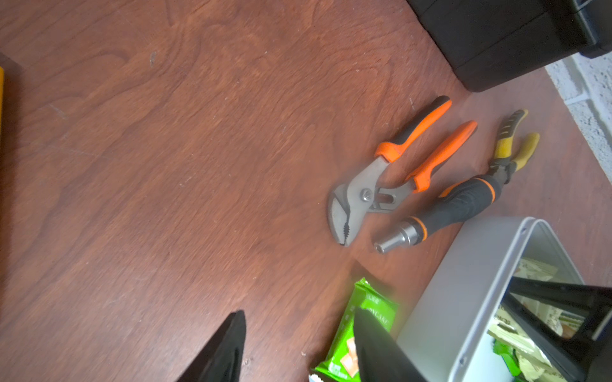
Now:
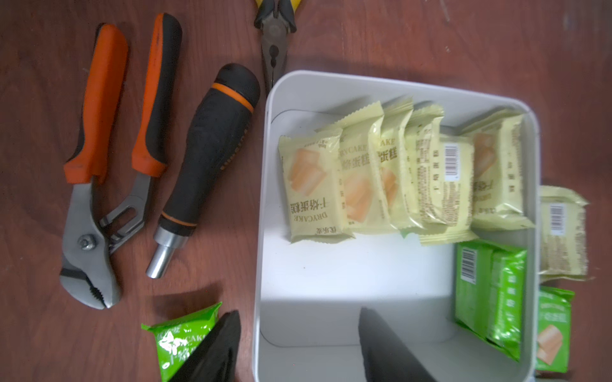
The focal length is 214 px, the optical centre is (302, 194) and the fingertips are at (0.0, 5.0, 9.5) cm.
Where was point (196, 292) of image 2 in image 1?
[379, 281]
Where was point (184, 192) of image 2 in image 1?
[439, 219]
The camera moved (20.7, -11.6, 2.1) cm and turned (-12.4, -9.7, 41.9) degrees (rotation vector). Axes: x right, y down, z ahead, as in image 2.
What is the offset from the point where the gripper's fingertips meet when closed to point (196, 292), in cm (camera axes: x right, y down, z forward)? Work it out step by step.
Match in image 1: (379, 281)
Lens distortion: small
With the camera's turn undone = (379, 281) rotated by (12.4, 9.7, -41.9) degrees = (443, 150)
Parallax in x = 443 - 196 = 247 px
Pixels from centre = 443 - 302 = 141 px
Depth = (focal length * move right - pixels from centre * move ahead) / parallax = (214 * 20.7 - 141 * 2.1) / 247 = (4429.8 - 296.1) / 247 = 4133.7 / 247 = 16.7 cm
Right of the camera: about -8.3 cm
Down from the camera: about 7.1 cm
Offset = (right, down, depth) - fingertips = (-8.3, 7.1, 16.7) - (0.0, 5.0, 9.5) = (-8.3, 2.1, 7.2) cm
Between the fingers? no
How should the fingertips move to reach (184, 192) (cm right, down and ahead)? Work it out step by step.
Match in image 1: (439, 219)
Lens distortion: small
With the camera's turn undone = (439, 219) rotated by (12.4, 9.7, -41.9) degrees = (462, 45)
Parallax in x = 462 - 184 = 278 px
Pixels from centre = 462 - 302 = 160 px
Depth = (focal length * move right - pixels from centre * move ahead) / parallax = (214 * 20.7 - 160 * 2.1) / 278 = (4429.8 - 336) / 278 = 4093.8 / 278 = 14.7 cm
Right of the camera = (x - centre x) * depth / focal length = (184 - 302) * 14.7 / 214 = -8.1 cm
Down from the camera = (y - centre y) * depth / focal length = (192 - 194) * 14.7 / 214 = -0.1 cm
Offset = (right, down, depth) - fingertips = (-8.1, -0.1, 14.7) - (0.0, 5.0, 9.5) = (-8.1, -5.1, 5.2) cm
Between the fingers? no
